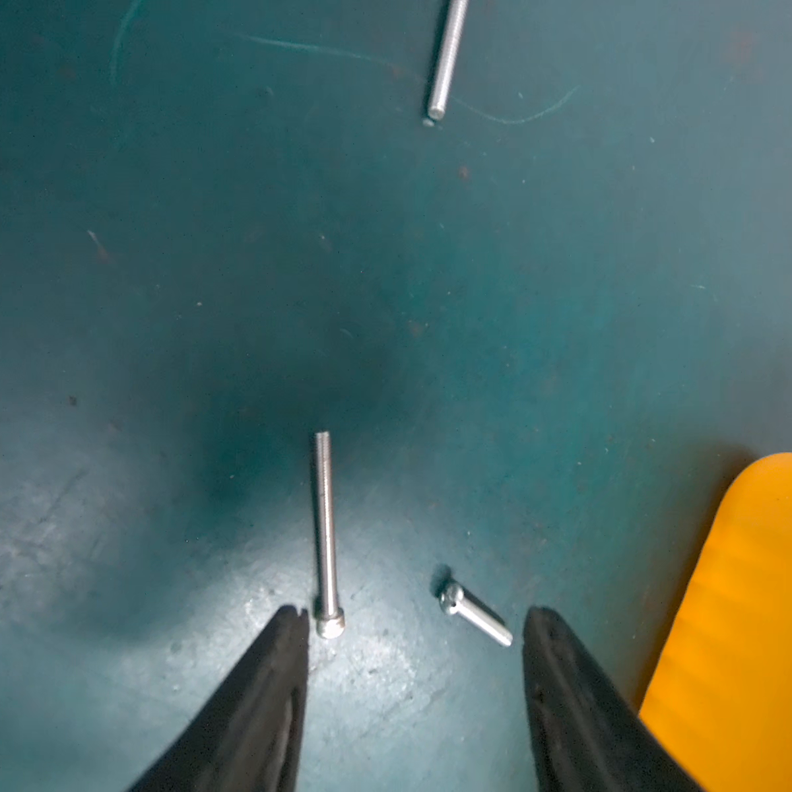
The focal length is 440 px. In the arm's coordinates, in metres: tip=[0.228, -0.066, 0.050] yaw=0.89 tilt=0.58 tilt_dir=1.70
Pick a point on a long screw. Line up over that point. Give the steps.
Long screw: pixel (325, 528)
Where the gripper would land: (363, 558)
Gap right in the image ≈ -0.012 m
Gap up in the image ≈ 0.011 m
Image right, in the arm's axes = (cos(yaw), sin(yaw)) = (cos(0.89), sin(0.89)) = (0.629, 0.777)
Image up, in the arm's axes = (-sin(yaw), cos(yaw)) = (-0.777, 0.629)
Move = gap right · image right + gap up · image up = -0.012 · (0.629, 0.777) + 0.011 · (-0.777, 0.629) = (-0.016, -0.002) m
New position = tip + move = (0.228, -0.066) + (-0.016, -0.002) = (0.212, -0.068) m
Distance to move = √((-0.016)² + (-0.002)²) = 0.016 m
Lined up to begin with (within 0.02 m)? 0.016 < 0.02, so yes
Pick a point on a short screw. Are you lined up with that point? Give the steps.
Short screw: pixel (475, 614)
Where the gripper would land: (363, 558)
Gap right in the image ≈ 0.037 m
Gap up in the image ≈ -0.024 m
Image right, in the arm's axes = (cos(yaw), sin(yaw)) = (cos(0.89), sin(0.89)) = (0.629, 0.777)
Image up, in the arm's axes = (-sin(yaw), cos(yaw)) = (-0.777, 0.629)
Move = gap right · image right + gap up · image up = 0.037 · (0.629, 0.777) + (-0.024) · (-0.777, 0.629) = (0.042, 0.014) m
New position = tip + move = (0.228, -0.066) + (0.042, 0.014) = (0.270, -0.052) m
Distance to move = √(0.042² + 0.014²) = 0.044 m
Lined up (within 0.02 m)? 0.044 ≥ 0.02, so no
